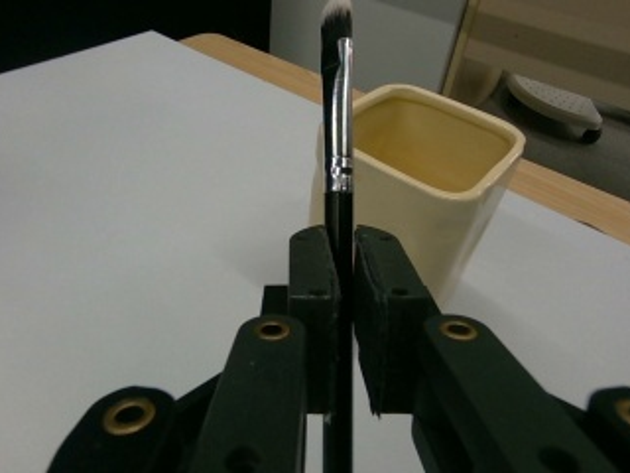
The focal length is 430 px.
Looking at the brush near (x=337, y=109) and the cup near (x=438, y=168), the one further back is the cup.
The spot at (x=296, y=129) appears at a camera distance of 409 millimetres.
The spot at (x=146, y=107) sits 418 millimetres from the camera.
Of the pair the spot at (x=329, y=117) and the spot at (x=613, y=89), the one farther out is the spot at (x=613, y=89).
